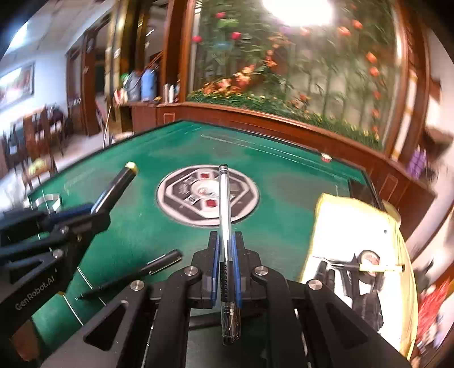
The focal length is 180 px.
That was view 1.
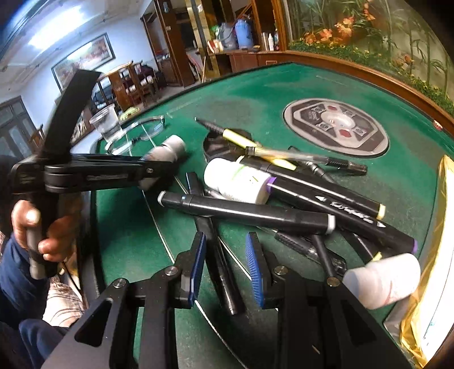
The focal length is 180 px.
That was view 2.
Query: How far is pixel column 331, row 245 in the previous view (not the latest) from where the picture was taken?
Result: 0.200m.
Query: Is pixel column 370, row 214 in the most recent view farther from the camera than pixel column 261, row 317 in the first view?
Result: No.
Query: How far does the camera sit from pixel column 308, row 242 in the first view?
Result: 0.240m.
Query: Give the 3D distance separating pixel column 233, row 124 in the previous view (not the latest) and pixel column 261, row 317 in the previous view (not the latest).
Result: 1.347m.
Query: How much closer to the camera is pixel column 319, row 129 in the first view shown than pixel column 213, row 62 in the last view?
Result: 0.744m.
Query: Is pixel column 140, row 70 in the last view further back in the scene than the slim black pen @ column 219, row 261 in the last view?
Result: Yes.
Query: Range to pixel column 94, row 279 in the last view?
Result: 0.121m.
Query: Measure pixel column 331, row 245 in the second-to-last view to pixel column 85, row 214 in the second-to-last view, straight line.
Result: 0.287m.
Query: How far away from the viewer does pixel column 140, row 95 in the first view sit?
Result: 1.529m.
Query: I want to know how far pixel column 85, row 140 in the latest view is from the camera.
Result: 2.730m.
